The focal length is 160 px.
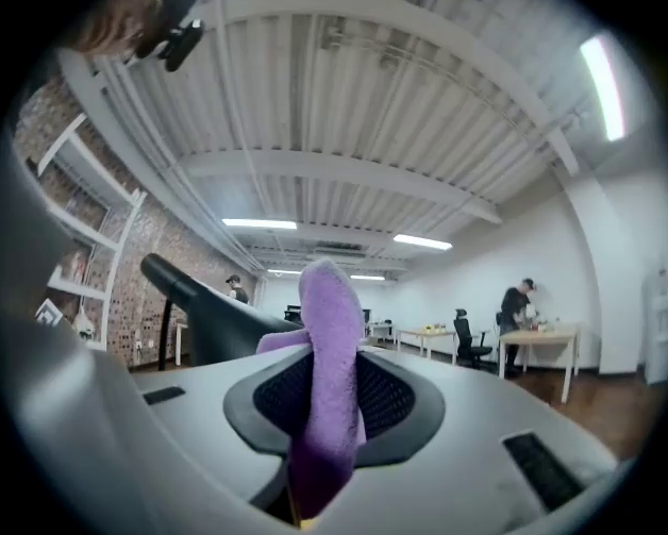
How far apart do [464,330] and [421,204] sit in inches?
89.34

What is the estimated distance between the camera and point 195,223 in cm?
233.3

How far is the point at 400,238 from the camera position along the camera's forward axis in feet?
7.934

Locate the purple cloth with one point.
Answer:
[330,360]

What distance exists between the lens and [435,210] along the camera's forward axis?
8.199 ft

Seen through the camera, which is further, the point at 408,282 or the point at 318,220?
the point at 408,282

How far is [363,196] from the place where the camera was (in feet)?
7.895

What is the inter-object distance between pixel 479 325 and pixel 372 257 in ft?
10.328

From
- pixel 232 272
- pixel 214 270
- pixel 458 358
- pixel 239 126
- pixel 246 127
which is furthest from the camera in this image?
pixel 232 272

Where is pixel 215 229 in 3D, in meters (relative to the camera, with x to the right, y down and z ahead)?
(-2.268, -0.720, 2.613)

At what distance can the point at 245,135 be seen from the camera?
1.413m

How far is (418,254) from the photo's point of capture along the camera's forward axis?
420.4 cm

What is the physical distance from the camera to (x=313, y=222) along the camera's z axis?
3245mm

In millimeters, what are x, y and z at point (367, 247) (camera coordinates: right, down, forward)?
(870, -525, 4077)

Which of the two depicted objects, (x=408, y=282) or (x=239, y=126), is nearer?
(x=239, y=126)

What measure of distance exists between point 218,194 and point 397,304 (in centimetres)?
548.0

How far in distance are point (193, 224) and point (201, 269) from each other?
0.916 metres

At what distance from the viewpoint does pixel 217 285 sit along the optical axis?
129.70 inches
